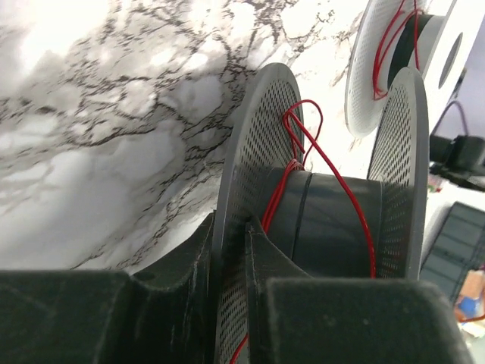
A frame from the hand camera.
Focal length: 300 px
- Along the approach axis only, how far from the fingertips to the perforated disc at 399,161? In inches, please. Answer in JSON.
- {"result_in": 0.4}
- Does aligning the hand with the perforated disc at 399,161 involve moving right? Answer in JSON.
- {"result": true}
